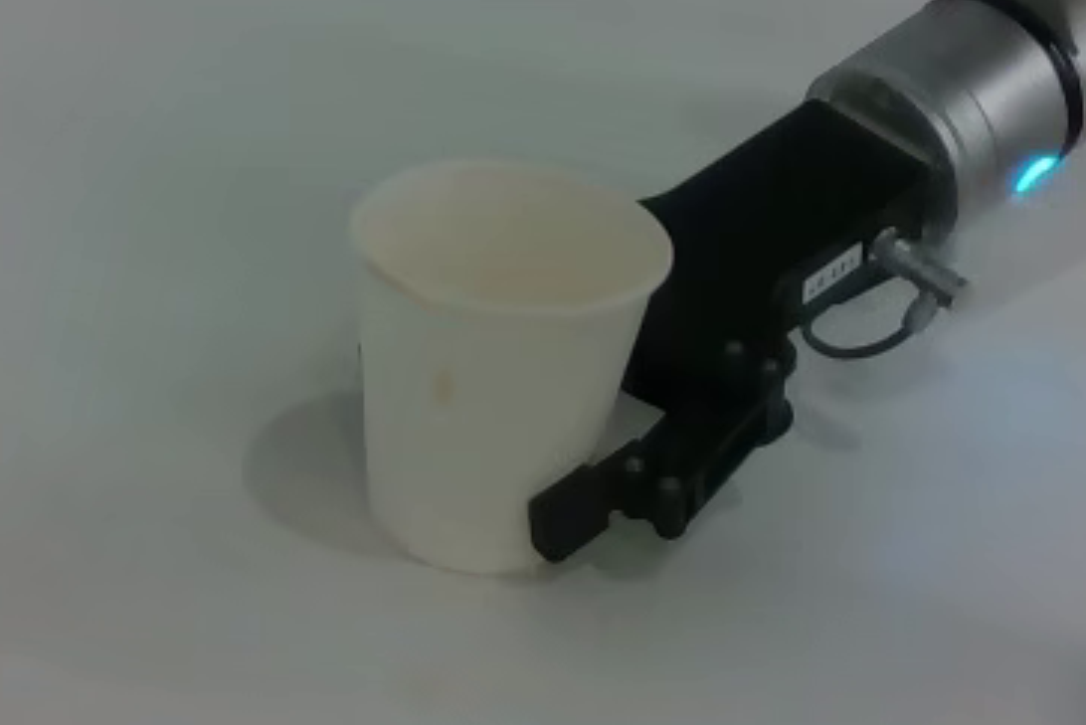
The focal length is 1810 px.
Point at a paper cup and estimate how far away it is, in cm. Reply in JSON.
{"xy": [449, 308], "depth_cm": 38.7}
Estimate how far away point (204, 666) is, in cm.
40.3
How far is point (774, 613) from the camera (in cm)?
43.9
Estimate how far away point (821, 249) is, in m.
0.441
